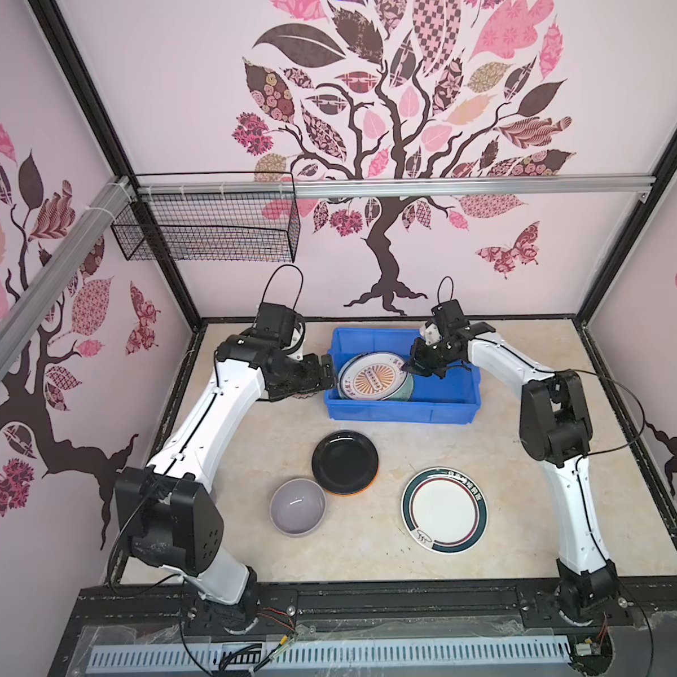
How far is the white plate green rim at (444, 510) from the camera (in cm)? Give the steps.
Real size ≈ 19.1 cm
Edge pixels: (412, 542), (475, 479)
Size in the image = √((475 − 412)² + (542 − 479)²) = 89 px
Focal length ≈ 410 px
Depth = focal length × real size ÷ size in the image = 410 × 19.1 ÷ 89 = 88.0 cm
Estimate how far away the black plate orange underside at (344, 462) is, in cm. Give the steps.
Real size ≈ 15.6 cm
Edge pixels: (320, 438), (369, 487)
Size in the image = √((369 − 320)² + (487 − 438)²) = 69 px
Depth = focal length × real size ÷ size in the image = 410 × 15.6 ÷ 69 = 92.7 cm
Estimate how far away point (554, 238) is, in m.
1.102
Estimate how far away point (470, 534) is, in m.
0.835
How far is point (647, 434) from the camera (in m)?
1.019
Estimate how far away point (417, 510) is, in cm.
87.1
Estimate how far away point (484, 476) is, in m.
0.923
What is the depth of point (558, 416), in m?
0.643
